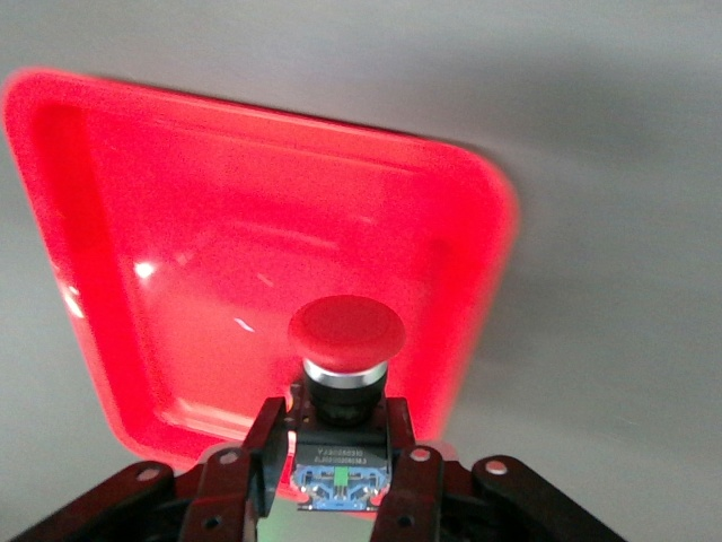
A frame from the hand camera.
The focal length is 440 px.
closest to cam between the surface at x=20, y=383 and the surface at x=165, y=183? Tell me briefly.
The surface at x=165, y=183 is the nearer one.
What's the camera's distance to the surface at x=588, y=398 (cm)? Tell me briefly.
Looks like 29.4 centimetres.
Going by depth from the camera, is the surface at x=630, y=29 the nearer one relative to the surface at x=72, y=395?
Yes
